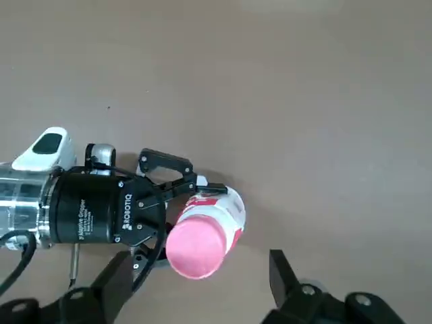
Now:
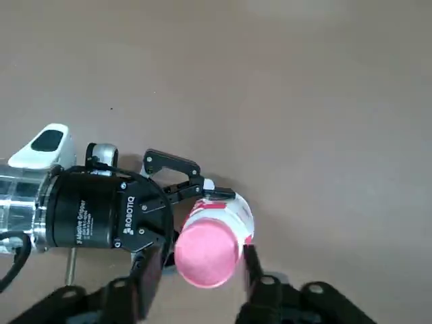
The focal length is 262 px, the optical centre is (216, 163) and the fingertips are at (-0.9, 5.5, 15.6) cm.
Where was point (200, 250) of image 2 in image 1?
[190, 245]
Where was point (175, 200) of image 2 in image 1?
[169, 196]
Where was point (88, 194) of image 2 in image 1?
[88, 194]
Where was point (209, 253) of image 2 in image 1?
[199, 247]
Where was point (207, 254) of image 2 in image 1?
[197, 248]
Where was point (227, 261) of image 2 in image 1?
[216, 254]
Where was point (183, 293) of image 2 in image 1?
[176, 283]
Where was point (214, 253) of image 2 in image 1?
[204, 247]
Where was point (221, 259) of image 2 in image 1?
[210, 252]
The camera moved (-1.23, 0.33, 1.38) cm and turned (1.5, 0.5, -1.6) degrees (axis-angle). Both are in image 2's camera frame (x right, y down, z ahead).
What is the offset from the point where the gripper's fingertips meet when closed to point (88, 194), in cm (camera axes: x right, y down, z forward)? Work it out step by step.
Match in image 1: (88, 194)
Lens distortion: small
Without the rotation = (88, 194) rotated by (-1.5, -0.5, 1.6) degrees = (84, 197)
Shift in x = 84 - 88 = -4 px, too small to triangulate
Depth by eye: about 23.0 cm
Right of the camera = (x - centre x) * depth / focal length = (88 - 216) * 23.0 / 262 = -11.2 cm
Down from the camera = (y - centre y) * depth / focal length = (194 - 163) * 23.0 / 262 = 2.7 cm
From the fingertips = (right, down, depth) - fingertips = (-11.2, 2.7, 23.0) - (-0.9, 5.5, 15.6) = (-10.3, -2.8, 7.4) cm
Between the fingers? no
